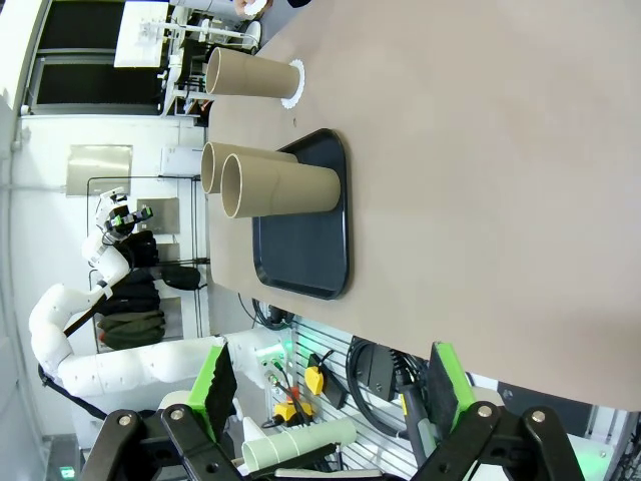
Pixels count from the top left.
Tell me the distance between the surface at (28, 172) and the surface at (134, 311). I need it in cm. 206 centimeters.
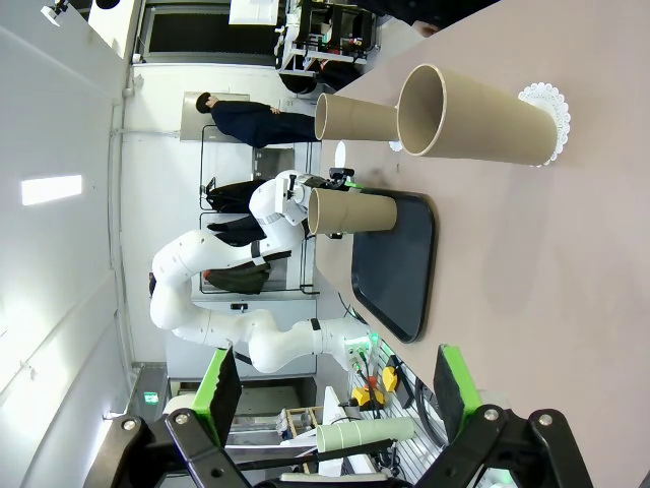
Tell me the distance between the surface at (435, 301) and the surface at (480, 72). I need it in cm. 35 centimeters.
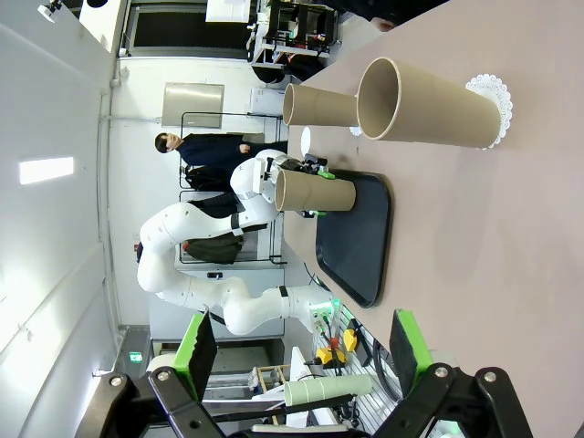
Tell me the distance between the surface at (56, 48) and the surface at (120, 99). I need it in cm. 167 centimeters.
